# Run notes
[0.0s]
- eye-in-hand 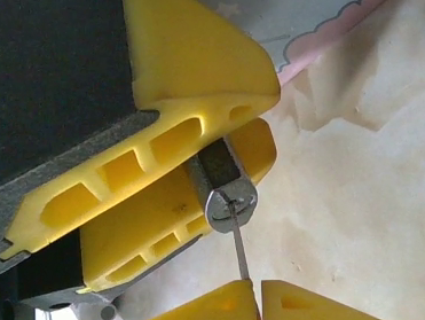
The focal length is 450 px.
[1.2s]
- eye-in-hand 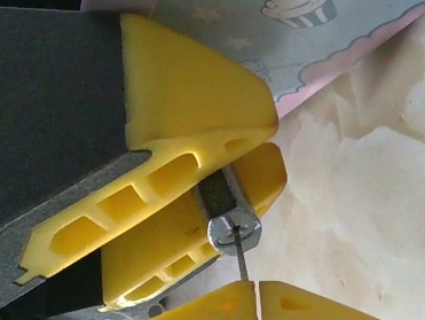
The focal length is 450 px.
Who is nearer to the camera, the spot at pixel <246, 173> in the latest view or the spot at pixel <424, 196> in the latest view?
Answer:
the spot at pixel <424, 196> in the latest view
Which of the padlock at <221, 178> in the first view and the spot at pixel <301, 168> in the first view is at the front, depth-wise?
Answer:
the padlock at <221, 178> in the first view
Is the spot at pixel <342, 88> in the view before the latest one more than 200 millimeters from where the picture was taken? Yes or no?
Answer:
no
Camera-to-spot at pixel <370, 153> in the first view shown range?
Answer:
110 millimeters
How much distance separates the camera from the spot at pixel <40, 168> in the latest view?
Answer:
78 millimeters
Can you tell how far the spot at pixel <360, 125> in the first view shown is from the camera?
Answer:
115 millimeters
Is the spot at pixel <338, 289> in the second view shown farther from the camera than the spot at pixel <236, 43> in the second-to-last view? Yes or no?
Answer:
yes
